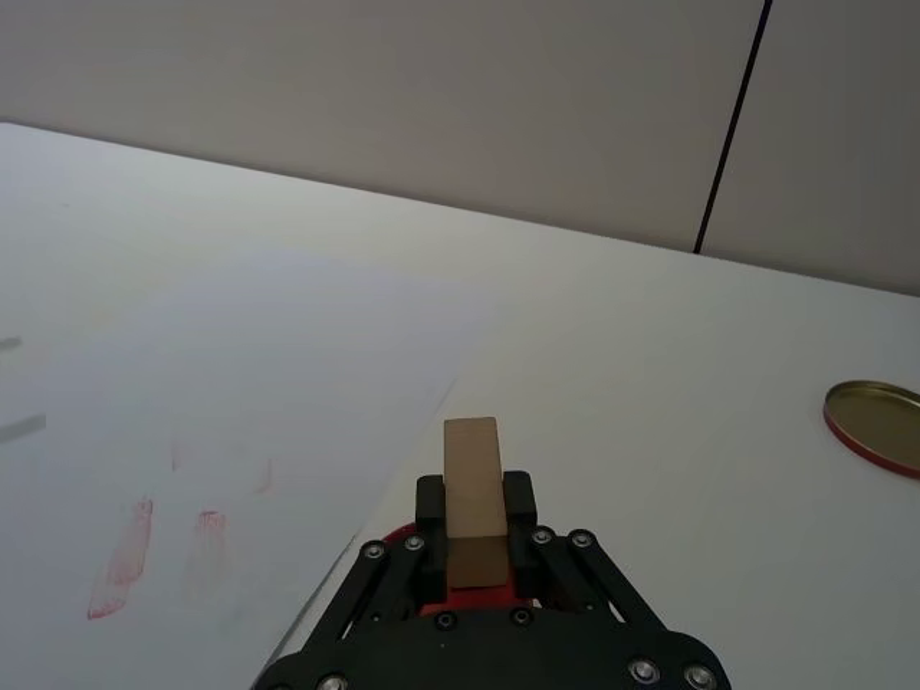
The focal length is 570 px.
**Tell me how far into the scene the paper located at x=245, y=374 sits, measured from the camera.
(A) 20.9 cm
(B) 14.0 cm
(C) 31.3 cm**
C

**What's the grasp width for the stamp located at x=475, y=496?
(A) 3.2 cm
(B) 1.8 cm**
B

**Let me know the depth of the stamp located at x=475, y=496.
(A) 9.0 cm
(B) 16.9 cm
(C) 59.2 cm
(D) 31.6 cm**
B

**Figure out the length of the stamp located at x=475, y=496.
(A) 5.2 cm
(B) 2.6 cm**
A

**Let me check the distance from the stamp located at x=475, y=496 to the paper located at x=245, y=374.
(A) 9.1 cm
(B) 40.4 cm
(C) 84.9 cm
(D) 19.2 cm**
D

